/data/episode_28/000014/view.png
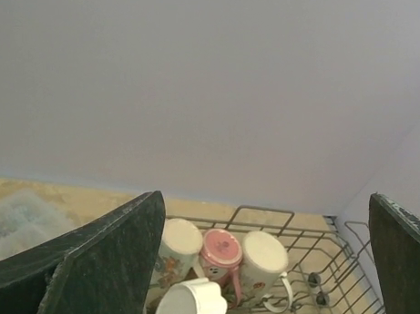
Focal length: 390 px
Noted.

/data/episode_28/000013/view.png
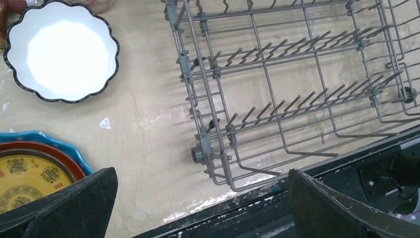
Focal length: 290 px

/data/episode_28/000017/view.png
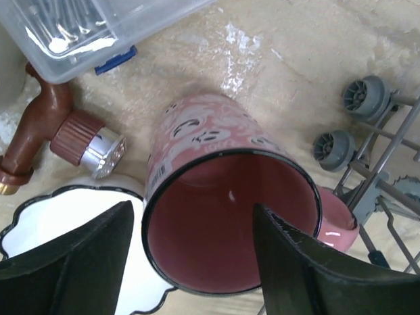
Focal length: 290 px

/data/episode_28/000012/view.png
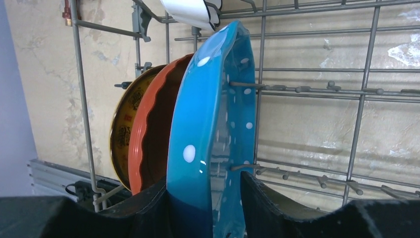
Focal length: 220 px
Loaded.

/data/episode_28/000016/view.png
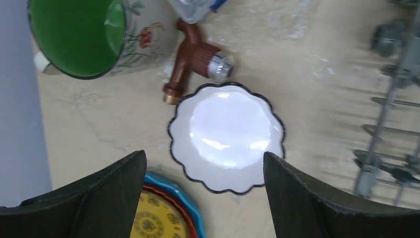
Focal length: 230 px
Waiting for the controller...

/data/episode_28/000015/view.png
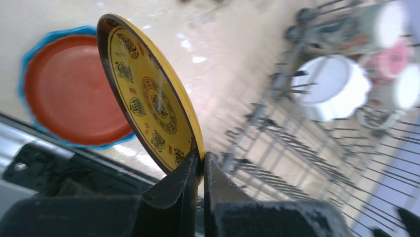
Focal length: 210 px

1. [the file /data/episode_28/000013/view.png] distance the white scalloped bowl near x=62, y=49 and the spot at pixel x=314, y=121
0.446 m.
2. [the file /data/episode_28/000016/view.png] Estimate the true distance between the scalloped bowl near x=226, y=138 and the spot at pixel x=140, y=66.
0.139 m.
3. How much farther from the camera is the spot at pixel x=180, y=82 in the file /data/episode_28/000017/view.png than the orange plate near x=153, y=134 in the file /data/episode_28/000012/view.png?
0.065 m.
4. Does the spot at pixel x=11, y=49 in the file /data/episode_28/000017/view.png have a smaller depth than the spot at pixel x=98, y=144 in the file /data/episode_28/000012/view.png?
Yes.
